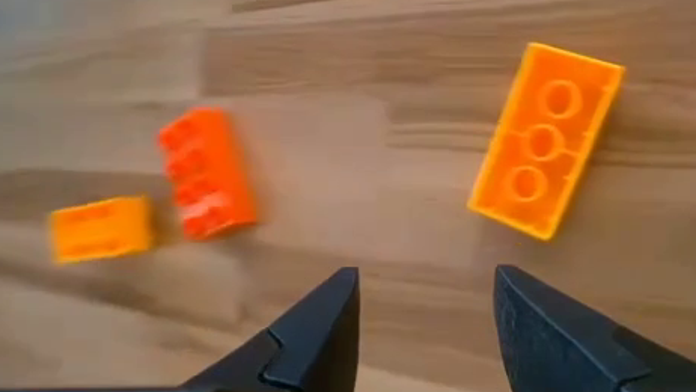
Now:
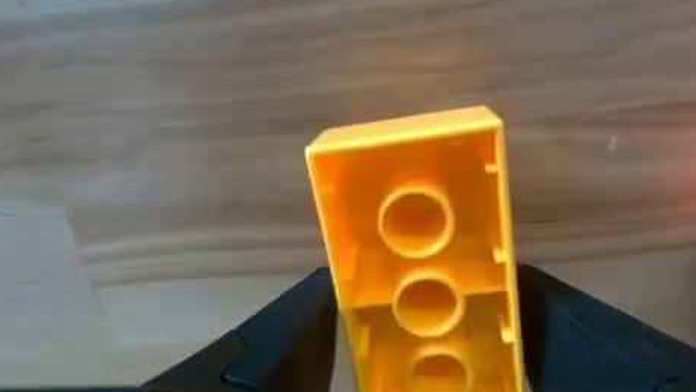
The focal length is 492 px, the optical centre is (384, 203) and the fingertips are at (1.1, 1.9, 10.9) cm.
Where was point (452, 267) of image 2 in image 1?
[562, 131]
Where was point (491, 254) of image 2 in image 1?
[582, 131]
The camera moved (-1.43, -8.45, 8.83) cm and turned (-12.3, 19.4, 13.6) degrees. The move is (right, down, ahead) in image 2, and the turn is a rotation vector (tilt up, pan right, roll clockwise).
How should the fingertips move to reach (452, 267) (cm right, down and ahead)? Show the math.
Same point in image 1: (562, 131)
Lens distortion: small
With the camera's turn undone = (562, 131) rotated by (12.3, -19.4, -13.6) degrees = (360, 4)
Shift in y = 4 − 267 = -263 px
Pixels from centre = 4 − 203 = -199 px
Depth = (focal length × move down − pixels from centre × move ahead) ÷ shift = (492 × (-8.45) − (-199) × 8.83) ÷ (-263) = (-4157.4 − (-1757.17)) ÷ (-263) = -2400.23 ÷ (-263) = 9.1 cm
Right of the camera = (x − centre x) × depth ÷ focal length = (452 − 384) × 9.1 ÷ 492 = 1.3 cm
Down from the camera = (y − centre y) × depth ÷ focal length = (267 − 203) × 9.1 ÷ 492 = 1.2 cm
From the fingertips = (right, down, depth) − fingertips = (1.3, 1.2, 9.1) − (1.1, 1.9, 10.9) = (0.2, -0.7, -1.8) cm
If I closed now, would that point be between the fingertips? maybe
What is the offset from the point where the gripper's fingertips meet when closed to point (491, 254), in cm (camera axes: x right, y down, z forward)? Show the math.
Same point in image 1: (582, 131)
Lens distortion: small
With the camera's turn undone = (582, 131) rotated by (12.3, -19.4, -13.6) degrees = (379, 1)
Shift in y = 1 − 254 = -253 px
Pixels from centre = 1 − 203 = -202 px
Depth = (focal length × move down − pixels from centre × move ahead) ÷ shift = (492 × (-8.45) − (-202) × 8.83) ÷ (-253) = (-4157.4 − (-1783.66)) ÷ (-253) = -2373.74 ÷ (-253) = 9.4 cm
Right of the camera = (x − centre x) × depth ÷ focal length = (491 − 384) × 9.4 ÷ 492 = 2.0 cm
Down from the camera = (y − centre y) × depth ÷ focal length = (254 − 203) × 9.4 ÷ 492 = 1.0 cm
From the fingertips = (right, down, depth) − fingertips = (2.0, 1.0, 9.4) − (1.1, 1.9, 10.9) = (0.9, -0.9, -1.5) cm
If I closed now, would that point be between the fingertips? maybe
